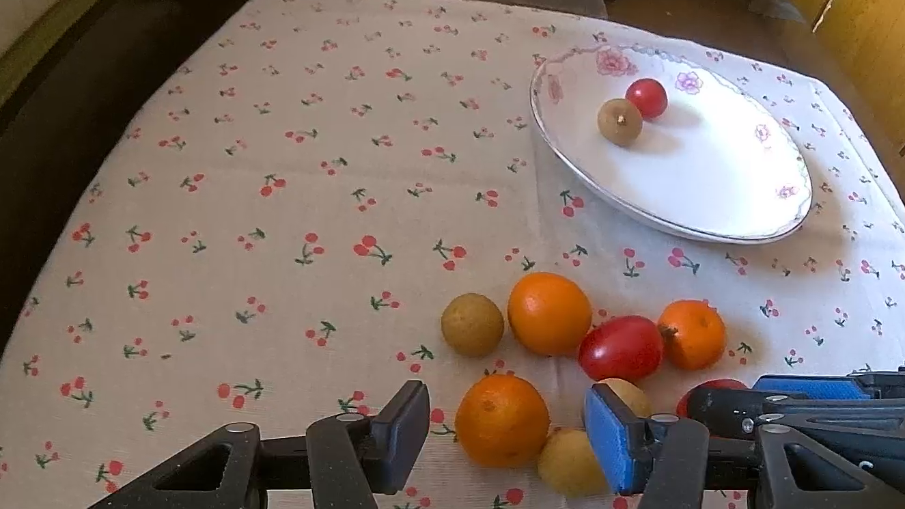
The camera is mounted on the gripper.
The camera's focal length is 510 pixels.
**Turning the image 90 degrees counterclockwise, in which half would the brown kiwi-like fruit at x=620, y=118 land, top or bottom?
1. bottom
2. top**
2. top

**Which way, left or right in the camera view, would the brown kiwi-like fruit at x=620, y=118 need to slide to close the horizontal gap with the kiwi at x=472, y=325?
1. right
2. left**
2. left

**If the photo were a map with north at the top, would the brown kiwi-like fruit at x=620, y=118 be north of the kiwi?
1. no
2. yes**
2. yes

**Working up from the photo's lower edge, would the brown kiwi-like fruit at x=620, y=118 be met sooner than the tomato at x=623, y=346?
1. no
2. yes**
1. no

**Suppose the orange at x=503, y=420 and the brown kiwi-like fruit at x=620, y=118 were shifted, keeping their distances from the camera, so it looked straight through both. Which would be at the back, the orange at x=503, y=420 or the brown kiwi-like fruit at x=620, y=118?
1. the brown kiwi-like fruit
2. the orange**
1. the brown kiwi-like fruit

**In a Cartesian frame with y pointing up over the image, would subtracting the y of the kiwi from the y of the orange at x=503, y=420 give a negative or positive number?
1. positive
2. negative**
2. negative

